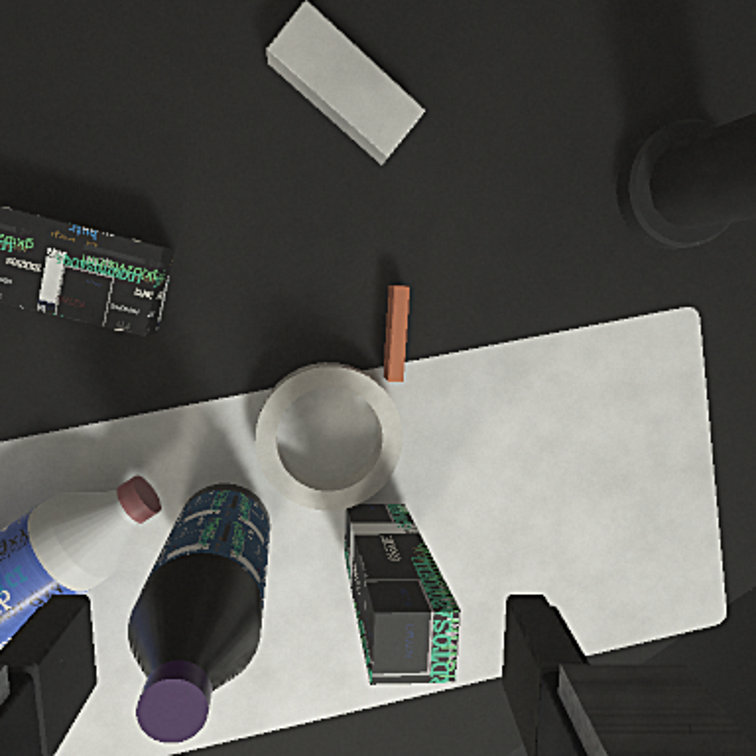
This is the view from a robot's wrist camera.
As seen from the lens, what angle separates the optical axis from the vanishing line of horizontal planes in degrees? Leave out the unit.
79
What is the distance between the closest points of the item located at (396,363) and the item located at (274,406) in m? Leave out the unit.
0.006
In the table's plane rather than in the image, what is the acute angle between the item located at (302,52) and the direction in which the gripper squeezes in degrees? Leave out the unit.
39
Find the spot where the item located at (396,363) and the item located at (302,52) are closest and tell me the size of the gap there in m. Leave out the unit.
0.085
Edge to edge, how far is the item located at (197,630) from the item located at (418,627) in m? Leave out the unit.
0.057
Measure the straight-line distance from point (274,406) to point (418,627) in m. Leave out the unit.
0.179
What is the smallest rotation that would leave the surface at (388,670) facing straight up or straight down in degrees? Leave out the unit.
0
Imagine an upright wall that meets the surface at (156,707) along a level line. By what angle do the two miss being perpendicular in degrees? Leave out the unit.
0
